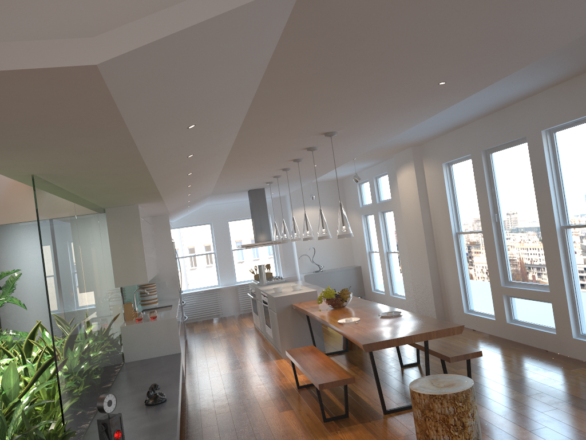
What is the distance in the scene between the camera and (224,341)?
8.60 meters

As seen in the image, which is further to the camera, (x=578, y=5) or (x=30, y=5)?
(x=578, y=5)

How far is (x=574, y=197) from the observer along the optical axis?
16.5 ft

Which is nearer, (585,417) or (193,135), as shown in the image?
(193,135)

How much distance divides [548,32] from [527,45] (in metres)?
0.18

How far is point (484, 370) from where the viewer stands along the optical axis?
5153 millimetres

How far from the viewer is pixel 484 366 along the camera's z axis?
528 cm

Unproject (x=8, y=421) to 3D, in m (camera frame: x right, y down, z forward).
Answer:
(-2.05, 1.45, 3.67)

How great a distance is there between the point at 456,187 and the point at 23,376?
18.8ft

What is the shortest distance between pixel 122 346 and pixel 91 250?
168 centimetres

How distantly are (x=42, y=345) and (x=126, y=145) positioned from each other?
11.6 ft

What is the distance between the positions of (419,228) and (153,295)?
4.28 m

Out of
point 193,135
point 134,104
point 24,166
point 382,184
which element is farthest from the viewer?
point 382,184

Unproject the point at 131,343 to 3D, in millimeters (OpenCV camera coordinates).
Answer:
(-1973, 1505, 6193)

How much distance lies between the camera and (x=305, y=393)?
522 centimetres

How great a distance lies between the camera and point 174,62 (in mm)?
1956

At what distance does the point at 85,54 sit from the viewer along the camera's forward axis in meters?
1.63

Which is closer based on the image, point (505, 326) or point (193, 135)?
point (193, 135)

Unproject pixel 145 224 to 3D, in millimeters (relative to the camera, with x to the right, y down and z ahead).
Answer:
(-2024, 67, 6945)

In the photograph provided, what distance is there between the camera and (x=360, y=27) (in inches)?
90.7

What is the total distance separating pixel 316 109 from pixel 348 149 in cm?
220

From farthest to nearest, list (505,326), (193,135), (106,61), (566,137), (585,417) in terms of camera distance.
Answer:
(505,326), (566,137), (585,417), (193,135), (106,61)

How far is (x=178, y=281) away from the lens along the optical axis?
8.91m
